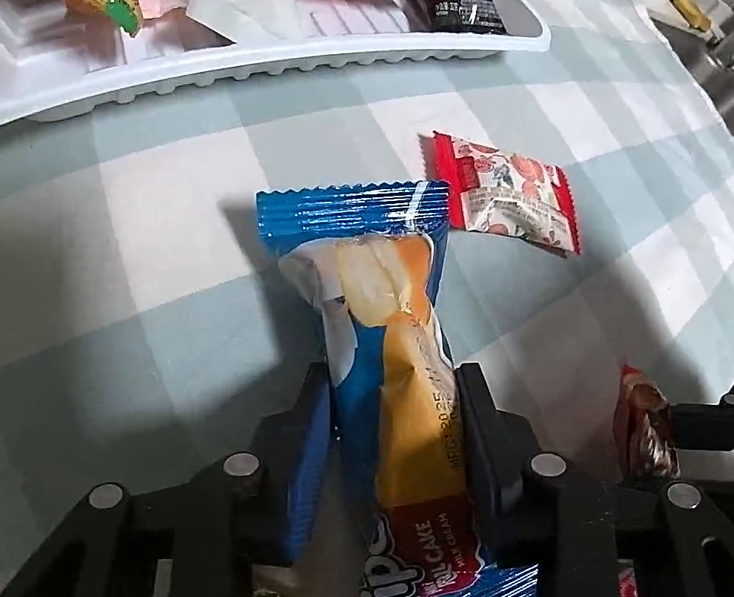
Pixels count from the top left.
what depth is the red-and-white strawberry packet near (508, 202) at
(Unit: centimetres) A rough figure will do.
16 centimetres
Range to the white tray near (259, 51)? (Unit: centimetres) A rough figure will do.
13 centimetres
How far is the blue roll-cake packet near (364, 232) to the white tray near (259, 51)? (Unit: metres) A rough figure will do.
0.07 metres
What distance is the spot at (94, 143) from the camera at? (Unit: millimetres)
126 millimetres
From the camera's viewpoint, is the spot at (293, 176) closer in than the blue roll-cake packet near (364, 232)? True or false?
false
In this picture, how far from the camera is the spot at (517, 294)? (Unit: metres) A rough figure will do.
0.17 metres
